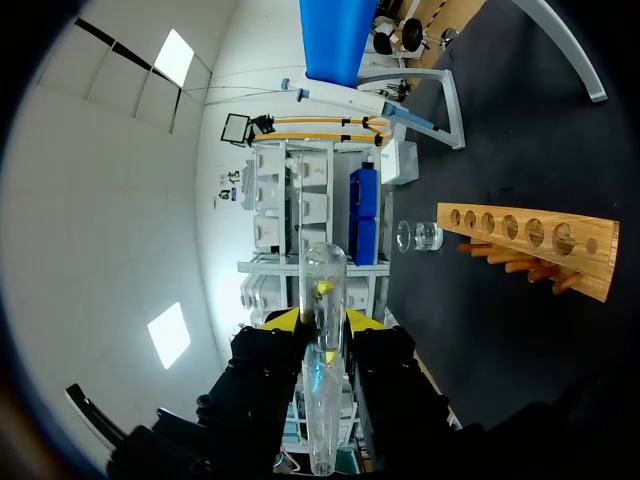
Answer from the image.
farther item, point (295, 214) vs the tube at (322, 380): Point (295, 214).
range to point (172, 244): 6.3 feet.
point (364, 115) depth estimate: 7.1 feet.
point (387, 66) depth value: 6.6 feet.
depth reading for point (190, 345): 6.7 feet.
depth at point (222, 222): 7.8 feet.
